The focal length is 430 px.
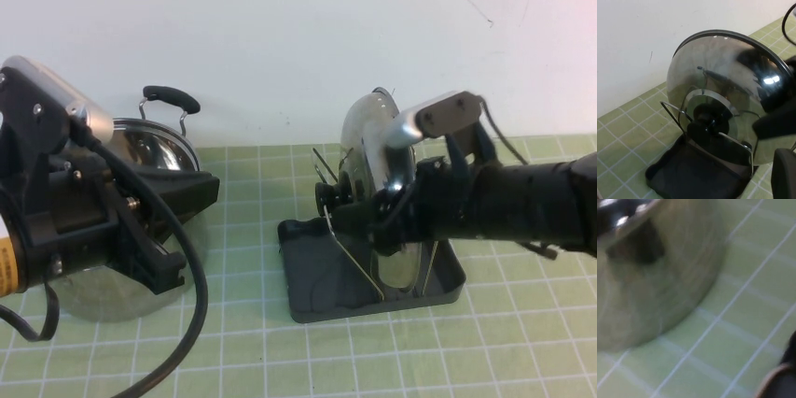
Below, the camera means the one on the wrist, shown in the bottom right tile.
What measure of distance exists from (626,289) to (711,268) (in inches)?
3.34

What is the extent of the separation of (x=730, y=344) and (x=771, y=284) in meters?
0.064

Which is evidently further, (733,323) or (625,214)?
(625,214)

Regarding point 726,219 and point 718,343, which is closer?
point 718,343

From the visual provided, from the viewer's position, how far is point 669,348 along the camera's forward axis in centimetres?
35.3

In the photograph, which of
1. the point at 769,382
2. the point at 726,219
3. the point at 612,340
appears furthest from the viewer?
the point at 726,219

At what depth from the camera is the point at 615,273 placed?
0.988 ft

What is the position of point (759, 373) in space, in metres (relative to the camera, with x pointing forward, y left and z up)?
(0.320, -0.047, -0.056)

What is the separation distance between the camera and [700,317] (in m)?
0.362

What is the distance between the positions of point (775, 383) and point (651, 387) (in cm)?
9.8

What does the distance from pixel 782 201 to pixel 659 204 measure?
169 mm

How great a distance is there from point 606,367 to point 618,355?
14 mm

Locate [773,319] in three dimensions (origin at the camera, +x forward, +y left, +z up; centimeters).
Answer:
(34.3, -6.1, -1.7)

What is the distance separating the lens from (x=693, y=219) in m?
0.326

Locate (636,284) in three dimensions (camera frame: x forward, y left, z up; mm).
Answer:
(320, 45, 11)

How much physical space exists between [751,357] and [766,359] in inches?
0.45

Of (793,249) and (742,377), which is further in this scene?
(793,249)

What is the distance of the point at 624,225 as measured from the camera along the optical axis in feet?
0.890

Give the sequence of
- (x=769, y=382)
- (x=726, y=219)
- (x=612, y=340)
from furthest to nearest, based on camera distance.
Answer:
(x=726, y=219) > (x=612, y=340) > (x=769, y=382)

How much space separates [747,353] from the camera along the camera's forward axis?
13.07 inches

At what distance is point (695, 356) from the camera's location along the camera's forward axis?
342 mm

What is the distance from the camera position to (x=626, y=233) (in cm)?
27.7

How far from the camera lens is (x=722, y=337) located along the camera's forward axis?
13.60 inches
